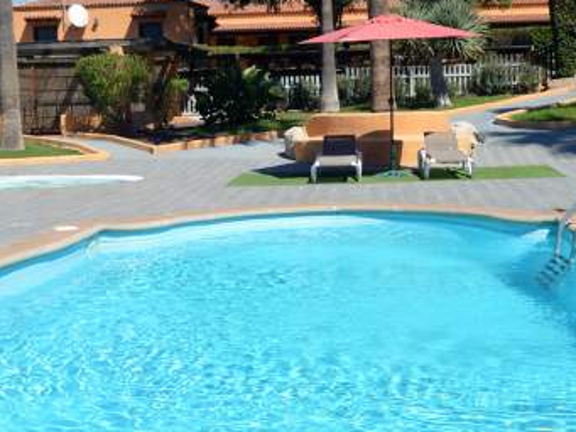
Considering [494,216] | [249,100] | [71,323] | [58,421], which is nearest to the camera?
[58,421]

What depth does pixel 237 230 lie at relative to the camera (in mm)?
10815

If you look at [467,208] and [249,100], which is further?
[249,100]

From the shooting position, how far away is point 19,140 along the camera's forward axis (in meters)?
21.8

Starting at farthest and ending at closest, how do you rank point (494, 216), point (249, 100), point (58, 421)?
point (249, 100), point (494, 216), point (58, 421)

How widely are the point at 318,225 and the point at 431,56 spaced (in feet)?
71.1

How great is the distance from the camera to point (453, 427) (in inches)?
193

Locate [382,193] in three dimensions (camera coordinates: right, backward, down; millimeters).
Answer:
(1331, -12692, -324)

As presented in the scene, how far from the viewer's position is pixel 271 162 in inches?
714

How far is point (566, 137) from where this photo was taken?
2058 cm

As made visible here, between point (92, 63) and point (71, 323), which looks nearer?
point (71, 323)

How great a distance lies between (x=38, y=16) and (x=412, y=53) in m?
20.7

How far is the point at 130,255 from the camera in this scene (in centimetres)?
978

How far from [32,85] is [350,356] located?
79.0 ft

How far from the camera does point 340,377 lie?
5795 millimetres

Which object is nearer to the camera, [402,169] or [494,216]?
[494,216]

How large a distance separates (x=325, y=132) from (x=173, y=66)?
562 inches

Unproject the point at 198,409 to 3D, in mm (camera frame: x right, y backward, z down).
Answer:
(-516, -5345, 1115)

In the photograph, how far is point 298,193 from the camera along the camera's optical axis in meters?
13.1

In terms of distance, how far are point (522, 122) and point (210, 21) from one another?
24636 millimetres

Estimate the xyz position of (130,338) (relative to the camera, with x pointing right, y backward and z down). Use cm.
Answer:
(-116, -681, 90)

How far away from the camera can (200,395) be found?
5.56 metres

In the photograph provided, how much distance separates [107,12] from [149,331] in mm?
38405
